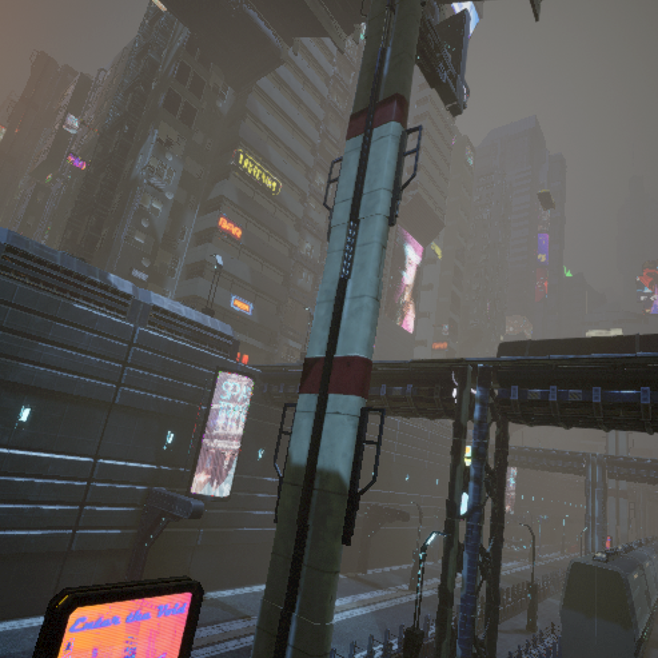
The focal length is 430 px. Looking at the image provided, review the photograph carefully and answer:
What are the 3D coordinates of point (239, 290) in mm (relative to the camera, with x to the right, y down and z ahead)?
(-7658, -3235, 37185)

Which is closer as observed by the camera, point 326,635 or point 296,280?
point 326,635

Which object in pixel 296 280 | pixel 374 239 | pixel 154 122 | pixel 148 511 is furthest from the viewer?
pixel 296 280

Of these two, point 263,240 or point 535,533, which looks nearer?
point 263,240

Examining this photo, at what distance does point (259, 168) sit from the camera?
39.3 metres

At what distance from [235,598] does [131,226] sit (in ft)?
83.3

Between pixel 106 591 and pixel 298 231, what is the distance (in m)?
40.9

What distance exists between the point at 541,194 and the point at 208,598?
63359 millimetres

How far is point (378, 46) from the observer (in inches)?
633

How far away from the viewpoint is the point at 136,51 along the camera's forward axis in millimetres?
39353

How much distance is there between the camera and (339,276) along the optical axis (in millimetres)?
13272

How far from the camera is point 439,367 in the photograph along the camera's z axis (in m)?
18.7

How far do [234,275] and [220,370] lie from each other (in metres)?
15.6

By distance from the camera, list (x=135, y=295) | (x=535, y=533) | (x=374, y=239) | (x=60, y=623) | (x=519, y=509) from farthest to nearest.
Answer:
(x=535, y=533)
(x=519, y=509)
(x=135, y=295)
(x=374, y=239)
(x=60, y=623)

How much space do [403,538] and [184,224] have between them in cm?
3291

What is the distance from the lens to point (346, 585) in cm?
2687

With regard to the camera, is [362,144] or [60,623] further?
[362,144]

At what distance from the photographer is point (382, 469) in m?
34.7

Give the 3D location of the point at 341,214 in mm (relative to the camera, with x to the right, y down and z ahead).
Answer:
(405, -3700, 14106)

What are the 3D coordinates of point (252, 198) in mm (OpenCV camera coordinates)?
(-6775, -11614, 39121)

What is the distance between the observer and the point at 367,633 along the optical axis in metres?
19.3

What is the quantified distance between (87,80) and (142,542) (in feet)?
180

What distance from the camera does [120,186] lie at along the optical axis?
3392 cm
